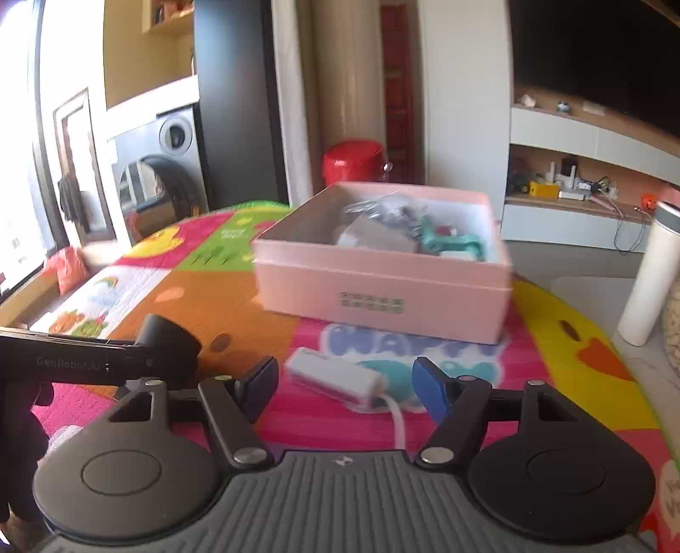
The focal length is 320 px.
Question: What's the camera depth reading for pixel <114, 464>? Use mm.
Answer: 43 mm

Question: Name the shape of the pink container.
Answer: Rectangular

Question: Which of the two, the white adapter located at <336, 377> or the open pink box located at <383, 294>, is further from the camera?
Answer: the open pink box

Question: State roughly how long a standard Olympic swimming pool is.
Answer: A standard Olympic swimming pool is 50 metres long.

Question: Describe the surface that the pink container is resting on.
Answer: A colourful, cartoon-patterned mat or cloth

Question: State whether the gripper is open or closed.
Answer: Open

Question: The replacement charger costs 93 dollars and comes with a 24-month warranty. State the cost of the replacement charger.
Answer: 93 dollars

